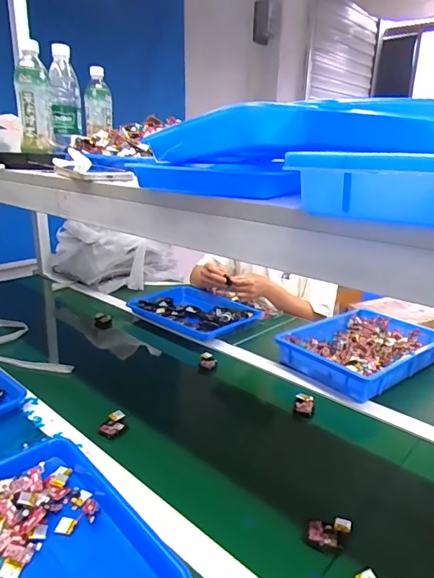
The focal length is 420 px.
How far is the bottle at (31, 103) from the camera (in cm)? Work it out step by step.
Edge pixels: (28, 39), (39, 153)
Real span ~ 21.9 cm
Apparent span = sqrt((39 - 28)**2 + (153 - 39)**2) = 115 px
Depth = focal length * real span / apparent span = 420 * 21.9 / 115 = 80.0 cm
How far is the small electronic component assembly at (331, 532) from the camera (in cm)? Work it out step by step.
Edge pixels: (305, 532), (350, 532)
Real span ~ 5.7 cm
Apparent span = 350 - 305 = 45 px
Depth = focal length * real span / apparent span = 420 * 5.7 / 45 = 53.2 cm
